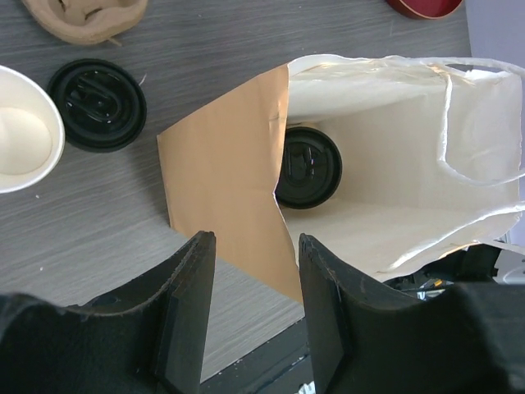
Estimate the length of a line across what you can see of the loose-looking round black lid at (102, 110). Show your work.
True size ≈ 8.9 cm
Edge pixels: (80, 59), (119, 149)
Size in the image = √((119 − 80)² + (149 − 59)²) = 98 px
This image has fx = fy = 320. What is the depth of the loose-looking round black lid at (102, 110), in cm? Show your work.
Distance from the camera = focal length × true size ÷ size in the image = 320 × 8.9 ÷ 98 = 29.1 cm
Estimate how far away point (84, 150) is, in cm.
33.4
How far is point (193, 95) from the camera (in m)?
0.39
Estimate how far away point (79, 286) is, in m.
0.34
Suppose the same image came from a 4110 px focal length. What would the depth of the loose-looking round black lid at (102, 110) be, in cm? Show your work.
Distance from the camera = focal length × true size ÷ size in the image = 4110 × 8.9 ÷ 98 = 373.3 cm
